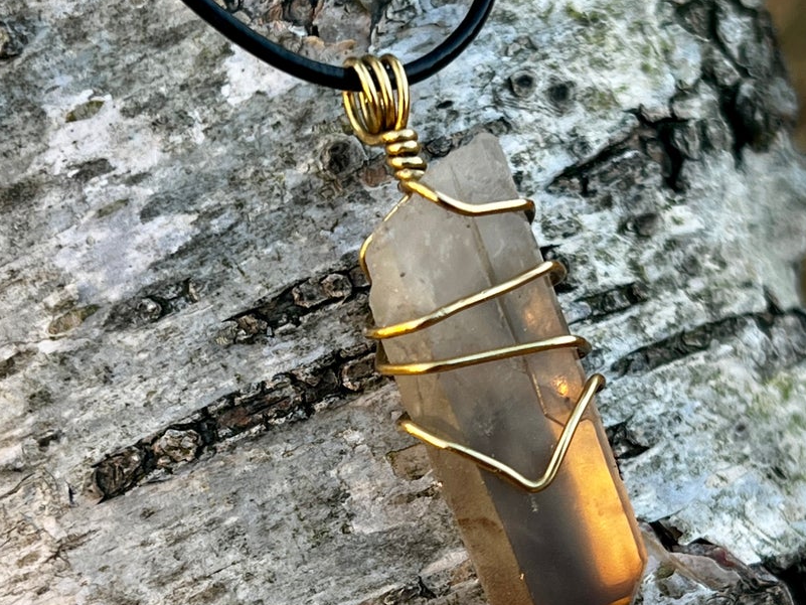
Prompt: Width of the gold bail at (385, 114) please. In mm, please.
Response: 5 millimetres

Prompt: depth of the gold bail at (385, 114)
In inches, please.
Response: 5.8 inches

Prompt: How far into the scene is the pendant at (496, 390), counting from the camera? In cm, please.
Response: 14.9 centimetres

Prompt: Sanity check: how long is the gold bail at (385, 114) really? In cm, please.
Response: 1.2 centimetres

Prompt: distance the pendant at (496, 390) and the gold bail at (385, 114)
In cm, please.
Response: 2.5 centimetres

